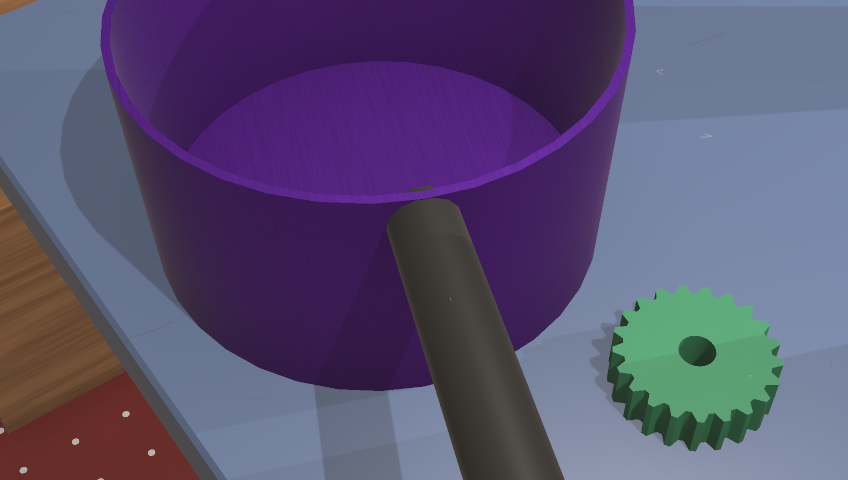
Q1. Depth reading at the spot at (442, 357)? Measure in inches. Format: JSON
A1. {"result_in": 12.2}

Q2. need distance the pot near (372, 136) to the gear near (694, 367)
Measure in inches. Format: JSON
A2. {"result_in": 6.4}

Q3. I need the actual distance from the spot at (606, 210) to the spot at (212, 35), not the on-screen one. Measure in inches. Format: JSON
A3. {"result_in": 6.4}

Q4. What's the range from the camera to the gear near (694, 367)? Measure in inches. Format: JSON
A4. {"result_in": 16.2}

